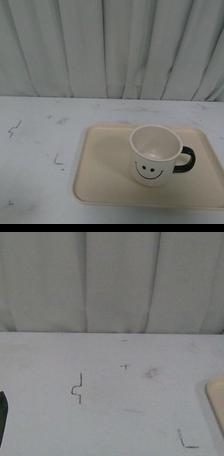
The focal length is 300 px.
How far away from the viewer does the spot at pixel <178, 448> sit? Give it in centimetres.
Roughly 39.4 centimeters
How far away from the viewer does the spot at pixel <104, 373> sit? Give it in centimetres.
Roughly 51.2 centimeters
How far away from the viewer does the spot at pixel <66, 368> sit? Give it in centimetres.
Roughly 51.8 centimeters
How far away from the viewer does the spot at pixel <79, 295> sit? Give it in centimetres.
Roughly 54.5 centimeters
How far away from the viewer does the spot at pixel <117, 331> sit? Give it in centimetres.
Roughly 60.8 centimeters
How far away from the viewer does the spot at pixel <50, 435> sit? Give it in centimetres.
Roughly 40.1 centimeters
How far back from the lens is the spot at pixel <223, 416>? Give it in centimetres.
Roughly 43.9 centimeters
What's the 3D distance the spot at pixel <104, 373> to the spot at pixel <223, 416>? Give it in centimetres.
Roughly 19.3 centimeters
